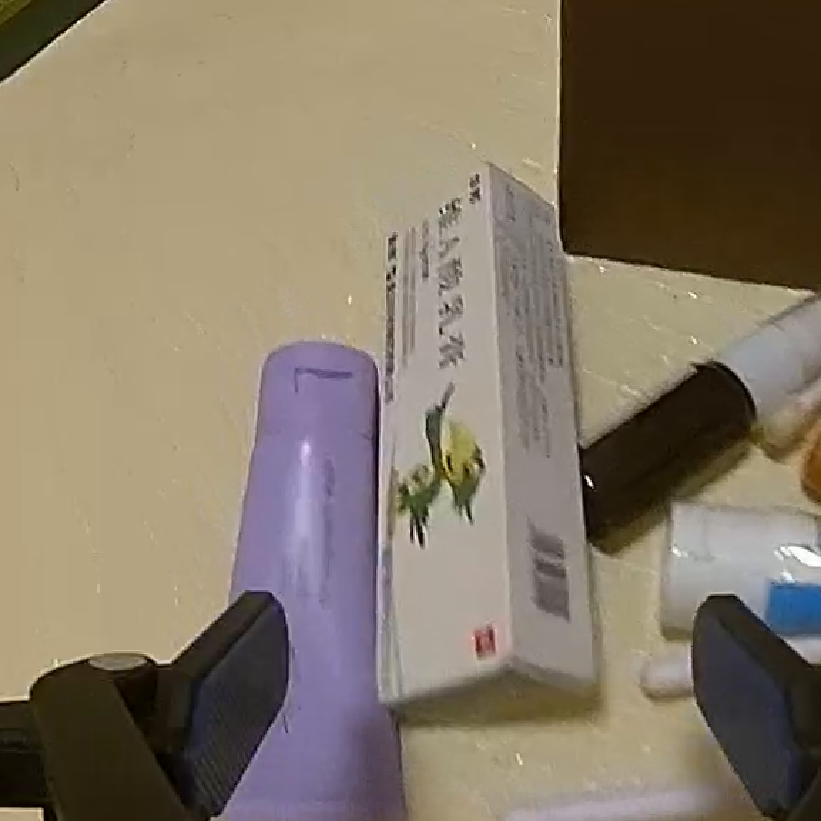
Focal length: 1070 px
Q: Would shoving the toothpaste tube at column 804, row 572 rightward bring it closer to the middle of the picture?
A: no
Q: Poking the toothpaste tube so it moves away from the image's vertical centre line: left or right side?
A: left
